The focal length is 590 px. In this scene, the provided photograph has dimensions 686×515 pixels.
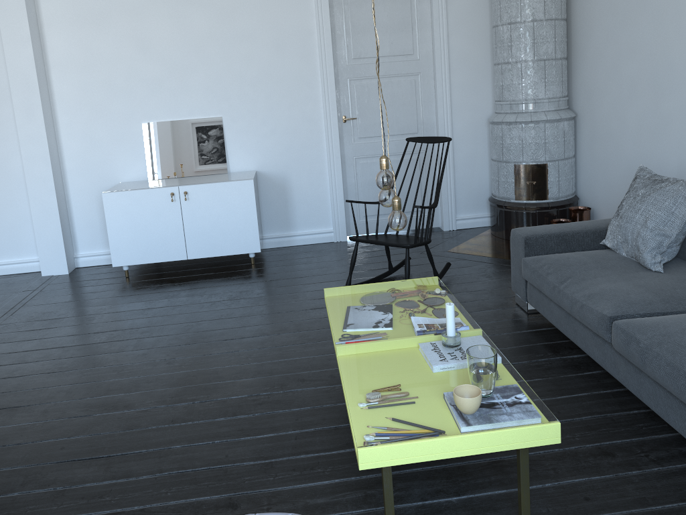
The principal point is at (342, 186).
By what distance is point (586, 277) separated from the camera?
9.81 feet

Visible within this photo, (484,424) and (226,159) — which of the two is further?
(484,424)

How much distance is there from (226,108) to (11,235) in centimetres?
220

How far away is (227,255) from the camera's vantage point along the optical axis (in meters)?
5.32

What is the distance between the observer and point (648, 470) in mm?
2088

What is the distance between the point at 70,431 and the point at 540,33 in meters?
4.22

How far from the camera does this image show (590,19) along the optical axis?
15.3 feet

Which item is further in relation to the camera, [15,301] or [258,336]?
[15,301]

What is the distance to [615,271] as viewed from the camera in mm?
3020

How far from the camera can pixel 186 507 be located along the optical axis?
2079 mm

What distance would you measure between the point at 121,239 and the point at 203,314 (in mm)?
1271

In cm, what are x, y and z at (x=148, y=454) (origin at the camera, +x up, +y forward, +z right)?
(-110, 241, -80)

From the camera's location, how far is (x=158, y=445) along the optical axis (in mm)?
2470

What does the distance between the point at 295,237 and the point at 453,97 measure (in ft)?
6.41

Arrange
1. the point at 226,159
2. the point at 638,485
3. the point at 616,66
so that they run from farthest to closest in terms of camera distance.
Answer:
1. the point at 226,159
2. the point at 616,66
3. the point at 638,485

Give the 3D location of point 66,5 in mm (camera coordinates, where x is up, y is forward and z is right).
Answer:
(1526, 4969, -2327)

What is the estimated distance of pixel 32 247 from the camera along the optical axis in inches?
207

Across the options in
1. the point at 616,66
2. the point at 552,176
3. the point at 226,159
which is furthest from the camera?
the point at 226,159

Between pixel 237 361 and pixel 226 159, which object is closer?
pixel 237 361

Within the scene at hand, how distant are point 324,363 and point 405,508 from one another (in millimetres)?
1156

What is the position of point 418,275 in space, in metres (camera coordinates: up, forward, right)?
(-0.66, 4.36, 0.56)

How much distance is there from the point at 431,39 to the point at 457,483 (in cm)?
408

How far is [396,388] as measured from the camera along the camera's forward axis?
9.92 metres
